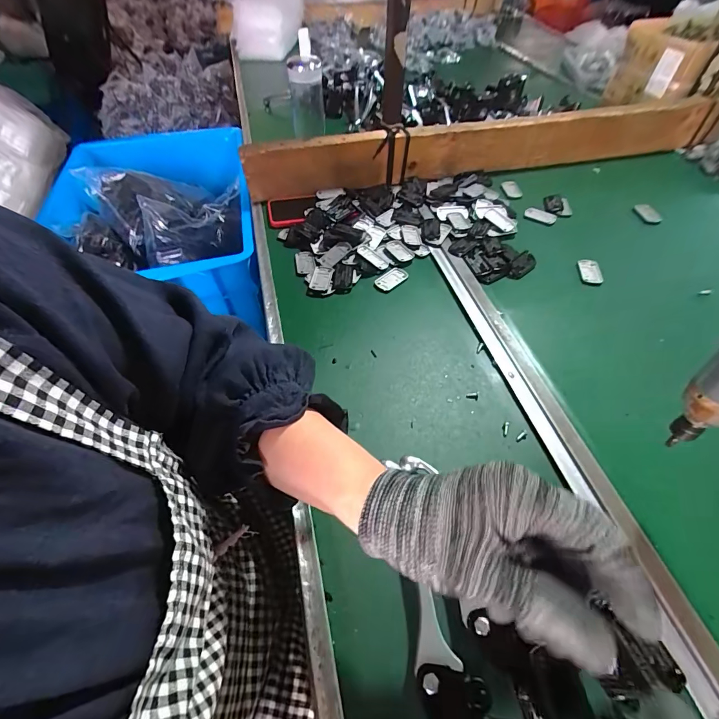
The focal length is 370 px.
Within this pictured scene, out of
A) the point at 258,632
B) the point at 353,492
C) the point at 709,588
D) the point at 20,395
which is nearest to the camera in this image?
the point at 20,395

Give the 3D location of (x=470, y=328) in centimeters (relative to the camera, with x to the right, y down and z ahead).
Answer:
(14.3, -4.0, 48.0)

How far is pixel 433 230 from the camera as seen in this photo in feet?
1.970

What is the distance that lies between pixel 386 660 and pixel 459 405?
24.6cm

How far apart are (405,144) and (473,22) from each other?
3.355 feet

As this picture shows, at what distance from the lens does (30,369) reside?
0.561ft

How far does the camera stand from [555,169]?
2.443 ft

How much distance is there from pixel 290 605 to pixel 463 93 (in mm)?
1026

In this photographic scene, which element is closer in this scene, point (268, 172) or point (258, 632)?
point (258, 632)

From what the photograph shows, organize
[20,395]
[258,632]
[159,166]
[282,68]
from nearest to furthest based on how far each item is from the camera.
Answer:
1. [20,395]
2. [258,632]
3. [159,166]
4. [282,68]

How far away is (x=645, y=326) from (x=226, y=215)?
30.77 inches

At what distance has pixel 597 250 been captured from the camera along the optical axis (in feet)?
1.975

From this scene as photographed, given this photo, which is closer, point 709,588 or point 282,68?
point 709,588

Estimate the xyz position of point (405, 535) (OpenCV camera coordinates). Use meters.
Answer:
(0.023, 0.090, 0.189)

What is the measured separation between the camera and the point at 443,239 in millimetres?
587

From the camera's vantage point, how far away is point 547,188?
689 mm

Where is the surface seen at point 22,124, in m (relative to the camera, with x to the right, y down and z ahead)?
(-1.264, -0.883, 1.391)

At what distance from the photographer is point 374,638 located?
290 millimetres

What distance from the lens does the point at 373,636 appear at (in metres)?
0.292

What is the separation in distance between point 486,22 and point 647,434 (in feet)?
4.879

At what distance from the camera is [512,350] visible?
45.9 centimetres

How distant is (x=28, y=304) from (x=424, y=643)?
1.050 ft

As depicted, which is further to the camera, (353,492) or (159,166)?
(159,166)
